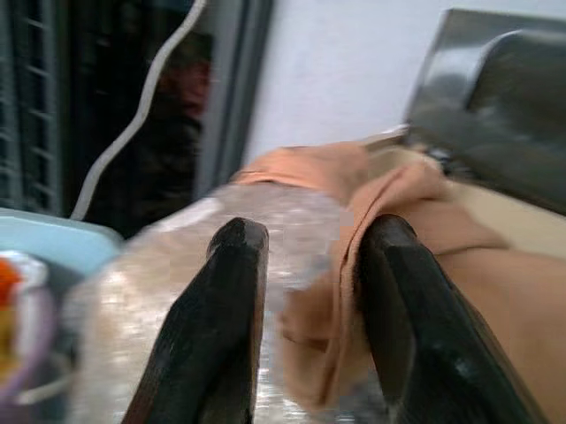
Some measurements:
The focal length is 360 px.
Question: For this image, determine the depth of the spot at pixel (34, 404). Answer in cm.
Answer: 39.0 centimeters.

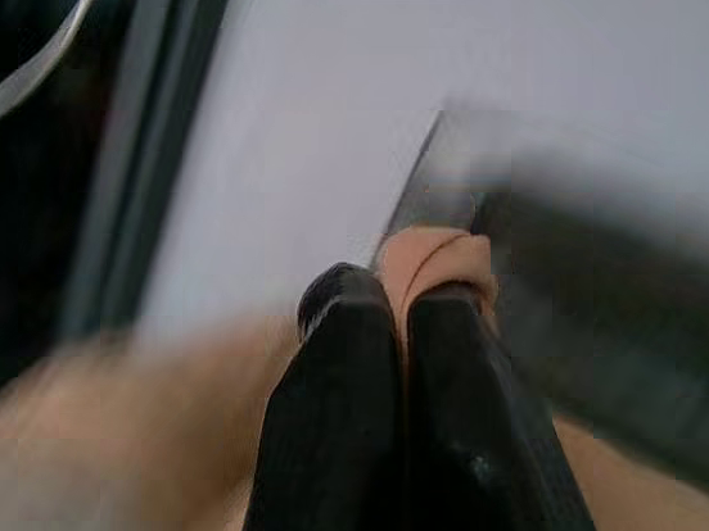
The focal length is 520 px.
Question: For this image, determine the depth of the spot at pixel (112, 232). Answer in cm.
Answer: 68.2 centimeters.

